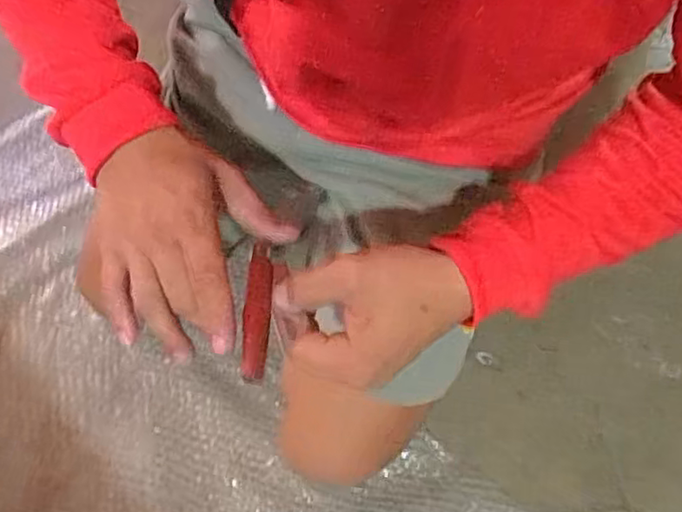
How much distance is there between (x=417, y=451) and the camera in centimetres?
69.1

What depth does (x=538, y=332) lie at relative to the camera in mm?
763

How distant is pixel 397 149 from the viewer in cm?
55.4

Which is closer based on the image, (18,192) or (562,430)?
(562,430)

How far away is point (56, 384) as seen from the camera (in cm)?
72.7

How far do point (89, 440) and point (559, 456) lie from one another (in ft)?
1.646

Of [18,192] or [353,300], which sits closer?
[353,300]

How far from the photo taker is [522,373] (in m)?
0.746

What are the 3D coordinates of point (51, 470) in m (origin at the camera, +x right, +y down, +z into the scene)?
(-0.303, 0.224, 0.676)

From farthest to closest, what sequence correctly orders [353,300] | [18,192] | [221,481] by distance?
[18,192] > [221,481] > [353,300]

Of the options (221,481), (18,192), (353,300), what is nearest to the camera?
(353,300)

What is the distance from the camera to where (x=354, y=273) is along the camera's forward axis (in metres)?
0.365

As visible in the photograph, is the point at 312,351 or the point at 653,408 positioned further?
the point at 653,408

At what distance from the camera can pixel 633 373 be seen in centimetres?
75.3

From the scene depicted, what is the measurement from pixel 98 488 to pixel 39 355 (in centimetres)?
17.9

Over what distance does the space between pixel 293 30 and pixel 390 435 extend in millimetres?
401

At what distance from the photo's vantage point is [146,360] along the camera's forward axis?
73.9 centimetres

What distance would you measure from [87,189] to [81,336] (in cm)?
22.5

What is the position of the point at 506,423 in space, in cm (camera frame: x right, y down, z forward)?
(18.1, 18.4, 71.7)

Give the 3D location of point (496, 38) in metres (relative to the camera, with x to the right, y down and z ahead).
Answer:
(0.086, -0.121, 0.359)

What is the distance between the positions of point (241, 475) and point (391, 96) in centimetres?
41.7

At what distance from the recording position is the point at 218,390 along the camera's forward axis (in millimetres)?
721

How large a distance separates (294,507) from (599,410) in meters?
0.349
